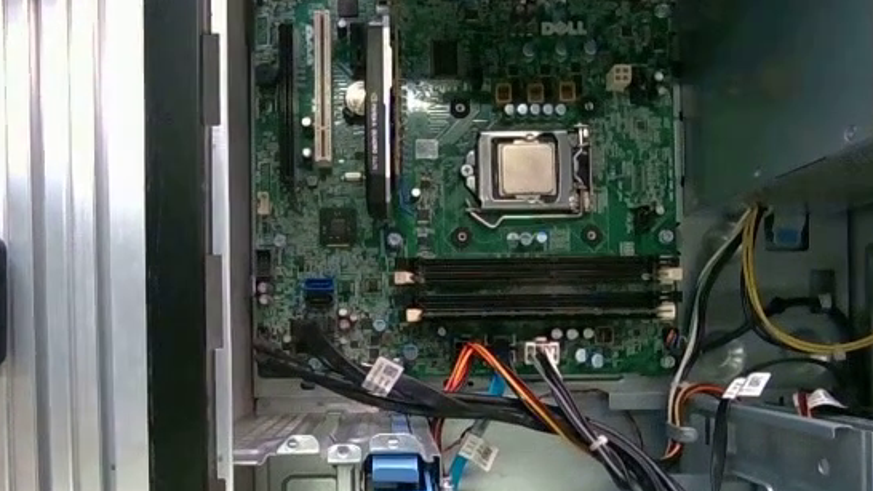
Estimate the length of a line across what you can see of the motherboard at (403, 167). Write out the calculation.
Real size ~ 24.2 cm
Edge pixels: (255, 167), (673, 167)
Size in pixels = 673 - 255 = 418 px
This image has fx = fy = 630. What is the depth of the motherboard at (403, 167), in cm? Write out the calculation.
Depth = focal length * real size / size in pixels = 630 * 24.2 / 418 = 36.5 cm
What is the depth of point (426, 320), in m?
0.36
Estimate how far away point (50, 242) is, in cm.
38.2
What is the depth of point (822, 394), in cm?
30.8
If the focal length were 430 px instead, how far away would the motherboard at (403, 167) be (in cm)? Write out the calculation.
Depth = focal length * real size / size in pixels = 430 * 24.2 / 418 = 24.9 cm
